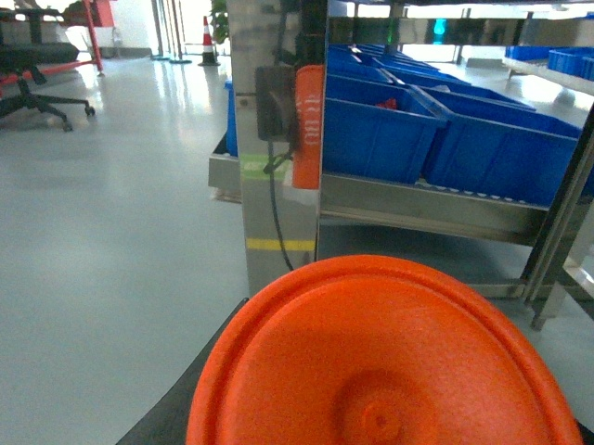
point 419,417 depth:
7 cm
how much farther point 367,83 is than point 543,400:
101 cm
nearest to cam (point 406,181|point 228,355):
point 228,355
